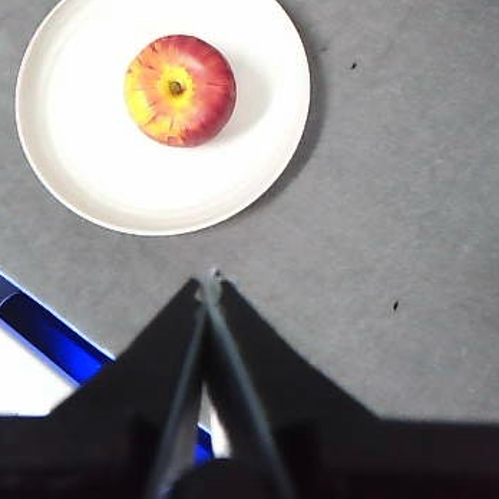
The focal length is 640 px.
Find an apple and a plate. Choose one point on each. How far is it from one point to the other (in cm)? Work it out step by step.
Apple: at (181, 91), depth ≈ 39.9 cm
Plate: at (89, 162), depth ≈ 44.1 cm
Difference across the image ≈ 7.9 cm
Depth difference = 44.1 - 39.9 = 4.2 cm
Straight-line distance = √(difference across the image² + depth difference²) = √(7.9² + 4.2²) = 8.9 cm
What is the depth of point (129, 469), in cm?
5.6
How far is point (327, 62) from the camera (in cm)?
45.5
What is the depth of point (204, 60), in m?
0.394
